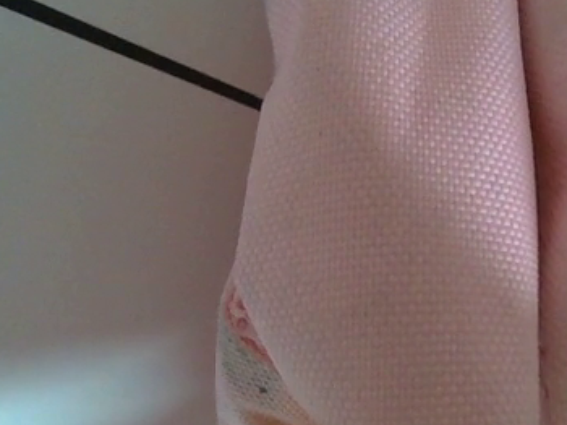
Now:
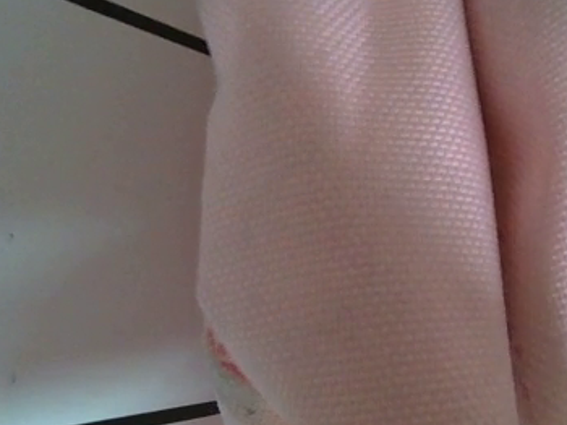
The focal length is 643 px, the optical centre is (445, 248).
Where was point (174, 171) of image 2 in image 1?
[166, 211]
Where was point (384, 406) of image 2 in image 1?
moved
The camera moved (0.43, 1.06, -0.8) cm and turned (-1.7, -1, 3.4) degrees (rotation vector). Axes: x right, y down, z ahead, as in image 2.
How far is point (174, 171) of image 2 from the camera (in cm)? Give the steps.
Match in image 1: (166, 211)
Lens distortion: small
Without the rotation = (166, 211) rotated by (1.7, 1, -3.4) degrees = (177, 208)
Parallax in y = 208 - 171 = 37 px
Pixels from centre = 208 - 248 = -40 px
Depth = (focal length · move down - pixels from centre · move ahead) / parallax = (643 · 1.06 - (-40) · (-0.8)) / 37 = (681.58 - 32) / 37 = 649.58 / 37 = 17.6 cm
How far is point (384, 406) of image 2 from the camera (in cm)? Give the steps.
Match in image 1: it moved, so can't triangulate
Depth ≈ 7.2 cm
